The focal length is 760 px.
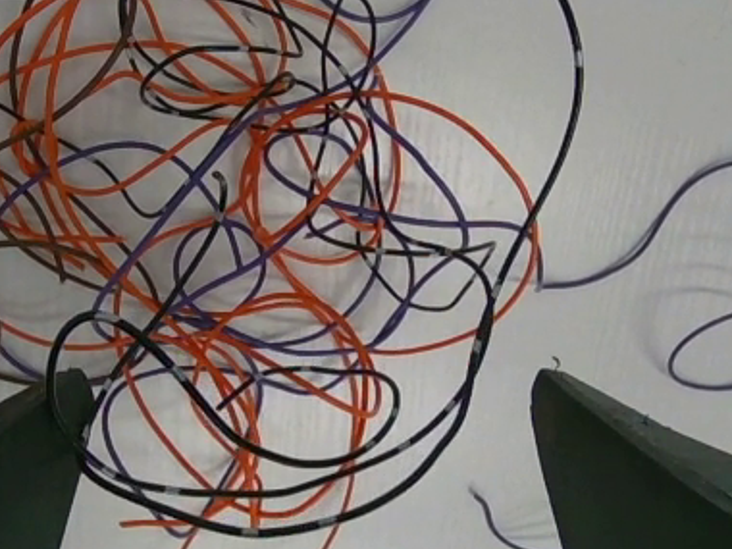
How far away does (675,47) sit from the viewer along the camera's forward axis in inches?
10.98

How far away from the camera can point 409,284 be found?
0.27 meters

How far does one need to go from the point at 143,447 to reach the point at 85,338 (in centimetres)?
4.4

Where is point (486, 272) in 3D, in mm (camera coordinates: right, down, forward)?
(43, -1, 277)

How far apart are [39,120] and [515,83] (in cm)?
15.6

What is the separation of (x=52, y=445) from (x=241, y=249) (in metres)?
0.13

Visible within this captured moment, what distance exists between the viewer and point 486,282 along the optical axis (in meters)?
0.28

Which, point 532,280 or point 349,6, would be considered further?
point 532,280

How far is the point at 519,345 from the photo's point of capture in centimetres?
28.9

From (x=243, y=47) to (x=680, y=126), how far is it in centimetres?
16.3

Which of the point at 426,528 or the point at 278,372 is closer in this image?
the point at 278,372

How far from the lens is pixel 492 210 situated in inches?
10.75

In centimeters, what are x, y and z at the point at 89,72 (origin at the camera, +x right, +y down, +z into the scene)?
(-8.4, -6.1, 22.5)

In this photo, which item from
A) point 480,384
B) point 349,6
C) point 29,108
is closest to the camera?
point 29,108

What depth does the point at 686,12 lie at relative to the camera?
0.28m

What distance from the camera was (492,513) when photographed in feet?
0.99

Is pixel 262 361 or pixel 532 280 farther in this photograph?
pixel 532 280

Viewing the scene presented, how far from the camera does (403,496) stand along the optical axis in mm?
289

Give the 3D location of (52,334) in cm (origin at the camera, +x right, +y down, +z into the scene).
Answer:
(-10.2, 1.9, 23.8)

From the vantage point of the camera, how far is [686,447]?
0.339ft

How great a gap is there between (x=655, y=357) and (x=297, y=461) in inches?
5.87

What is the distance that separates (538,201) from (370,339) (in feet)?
0.26

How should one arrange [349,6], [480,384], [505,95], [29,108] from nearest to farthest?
[29,108] → [349,6] → [505,95] → [480,384]
